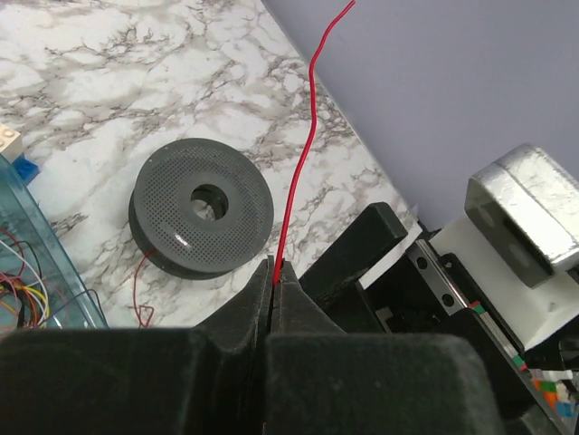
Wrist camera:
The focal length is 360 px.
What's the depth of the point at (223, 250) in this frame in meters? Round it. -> 0.49 metres
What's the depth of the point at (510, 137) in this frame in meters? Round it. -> 0.64 metres
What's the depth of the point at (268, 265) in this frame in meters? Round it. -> 0.14 metres
